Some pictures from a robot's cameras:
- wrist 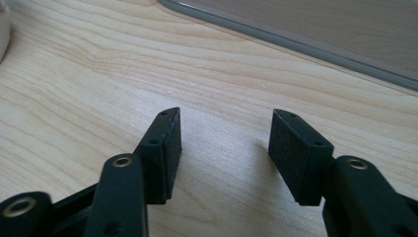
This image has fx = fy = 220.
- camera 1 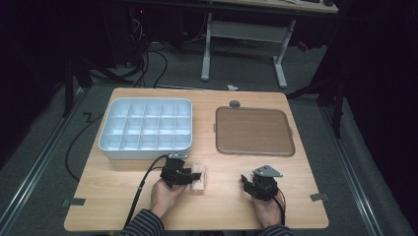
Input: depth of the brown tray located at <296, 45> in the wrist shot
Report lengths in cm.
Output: 14.9 centimeters
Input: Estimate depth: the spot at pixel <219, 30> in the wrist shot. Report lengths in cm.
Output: 15.6 centimeters
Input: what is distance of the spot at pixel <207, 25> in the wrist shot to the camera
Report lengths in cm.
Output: 15.8 centimeters
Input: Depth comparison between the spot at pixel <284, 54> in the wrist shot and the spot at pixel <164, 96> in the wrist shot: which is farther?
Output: The spot at pixel <284, 54> in the wrist shot
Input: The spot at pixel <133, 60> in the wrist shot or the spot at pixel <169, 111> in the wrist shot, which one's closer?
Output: The spot at pixel <169, 111> in the wrist shot
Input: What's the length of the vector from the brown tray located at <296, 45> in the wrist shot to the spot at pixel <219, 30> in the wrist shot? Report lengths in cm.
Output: 5.5 centimeters
